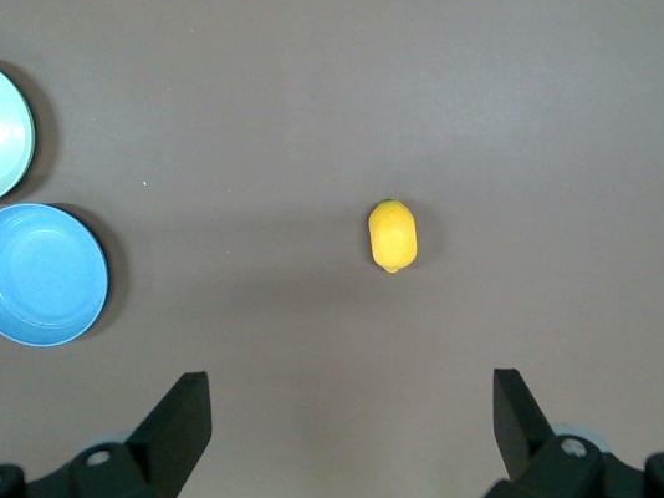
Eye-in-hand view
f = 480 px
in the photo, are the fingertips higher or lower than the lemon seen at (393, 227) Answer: Lower.
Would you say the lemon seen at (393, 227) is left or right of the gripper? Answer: right
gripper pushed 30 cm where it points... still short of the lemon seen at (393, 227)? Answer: Yes.
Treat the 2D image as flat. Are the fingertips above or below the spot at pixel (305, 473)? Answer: Above.
